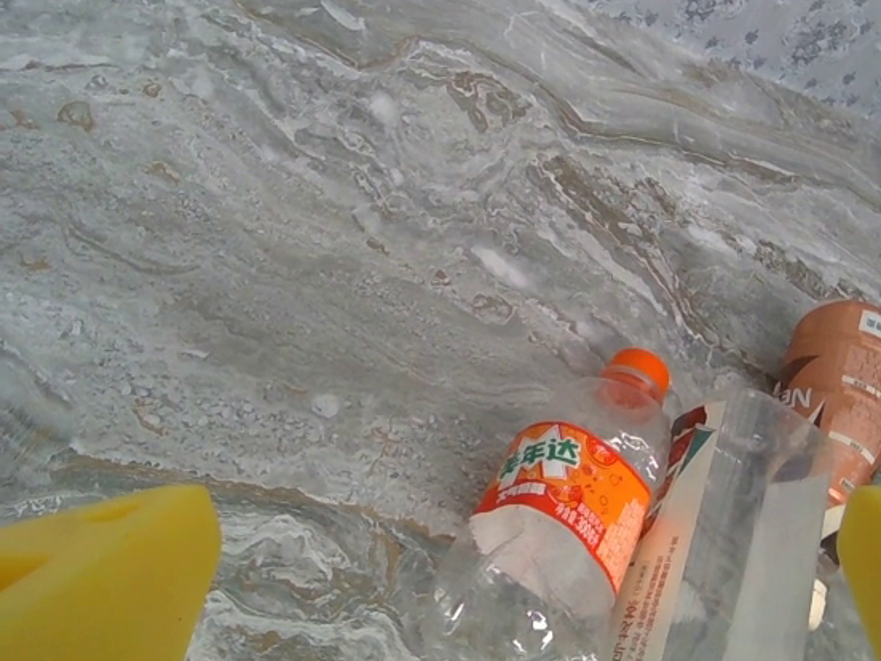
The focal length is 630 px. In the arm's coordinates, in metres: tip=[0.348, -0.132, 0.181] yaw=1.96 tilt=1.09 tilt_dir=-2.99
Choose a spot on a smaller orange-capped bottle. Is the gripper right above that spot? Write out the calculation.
Smaller orange-capped bottle: at (530, 577)
Where the gripper would land: (332, 625)
Error right in the picture ≈ 0.050 m
Error up in the picture ≈ 0.011 m
Picture right, in the arm's axes = (cos(yaw), sin(yaw)) = (cos(1.96), sin(1.96)) = (-0.379, 0.925)
Picture up, in the arm's axes = (-sin(yaw), cos(yaw)) = (-0.925, -0.379)
Move = error right × picture right + error up × picture up = 0.050 × (-0.379, 0.925) + 0.011 × (-0.925, -0.379) = (-0.029, 0.042) m
Target = tip + move = (0.348, -0.132) + (-0.029, 0.042) = (0.319, -0.090) m
Distance to move = √((-0.029)² + 0.042²) = 0.051 m
Lined up (within 0.02 m)? 0.051 ≥ 0.02, so no
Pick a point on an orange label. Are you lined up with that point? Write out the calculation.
Orange label: at (559, 470)
Where the gripper would land: (332, 625)
Error right in the picture ≈ 0.063 m
Error up in the picture ≈ 0.048 m
Picture right, in the arm's axes = (cos(yaw), sin(yaw)) = (cos(1.96), sin(1.96)) = (-0.379, 0.925)
Picture up, in the arm's axes = (-sin(yaw), cos(yaw)) = (-0.925, -0.379)
Move = error right × picture right + error up × picture up = 0.063 × (-0.379, 0.925) + 0.048 × (-0.925, -0.379) = (-0.068, 0.040) m
Target = tip + move = (0.348, -0.132) + (-0.068, 0.040) = (0.280, -0.092) m
Distance to move = √((-0.068)² + 0.040²) = 0.079 m
Lined up (within 0.02 m)? 0.079 ≥ 0.02, so no
